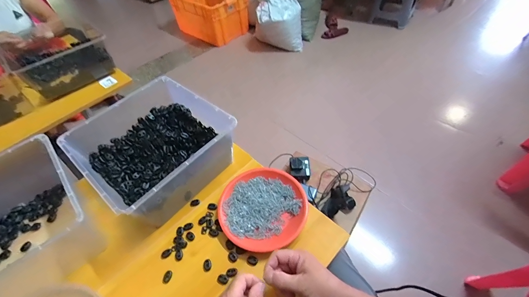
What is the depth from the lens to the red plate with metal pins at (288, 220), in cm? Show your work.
Edge pixels: (217, 209), (308, 209)
True span parallel to the image plane ≈ 20.3 cm
Span in pixels = 308 − 217 = 91 px
Focal length ≈ 250 px
Depth = focal length × true span / span in pixels = 250 × 20.3 / 91 = 55.8 cm
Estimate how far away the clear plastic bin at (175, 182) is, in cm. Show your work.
Edge pixels: (111, 210), (227, 112)
True span parallel to the image plane ≈ 37.0 cm
Span in pixels = √((227 − 111)² + (210 − 112)²) = 152 px
Depth = focal length × true span / span in pixels = 250 × 37.0 / 152 = 60.9 cm
